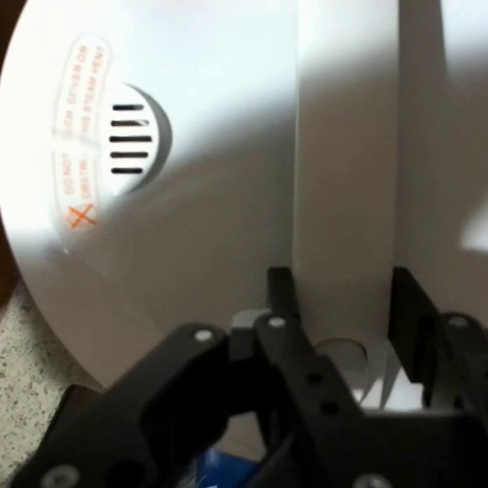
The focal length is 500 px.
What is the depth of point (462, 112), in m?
0.178
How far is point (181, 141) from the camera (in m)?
0.186
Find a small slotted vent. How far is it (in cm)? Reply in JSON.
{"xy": [132, 131], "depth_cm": 18.4}
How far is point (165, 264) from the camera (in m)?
0.195
